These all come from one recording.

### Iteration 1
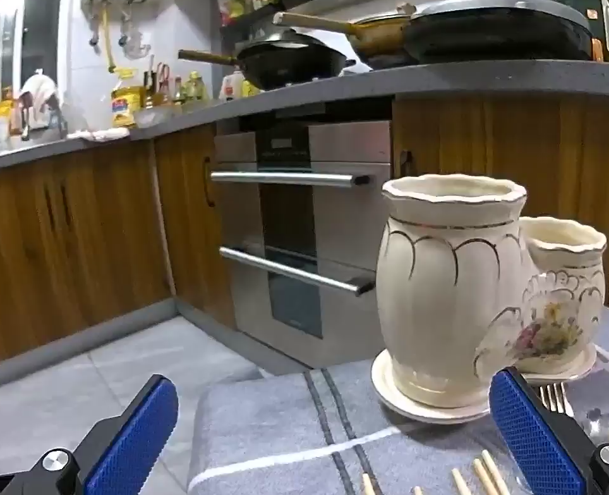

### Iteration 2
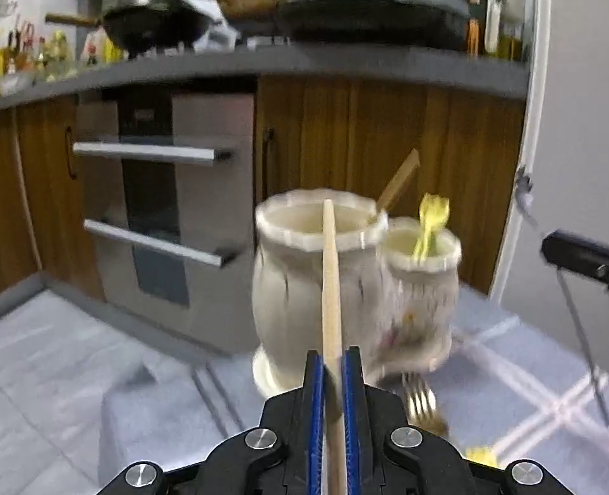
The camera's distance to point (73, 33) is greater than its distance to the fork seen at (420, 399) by 109.8 centimetres.
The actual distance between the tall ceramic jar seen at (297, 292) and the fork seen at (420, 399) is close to 15.3 centimetres.
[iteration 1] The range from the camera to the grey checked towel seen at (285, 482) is 19.7 centimetres.
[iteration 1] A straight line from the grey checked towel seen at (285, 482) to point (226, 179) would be 86.1 centimetres long.
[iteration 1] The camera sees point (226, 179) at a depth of 97.8 centimetres.
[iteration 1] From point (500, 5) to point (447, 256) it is 45.3 centimetres.
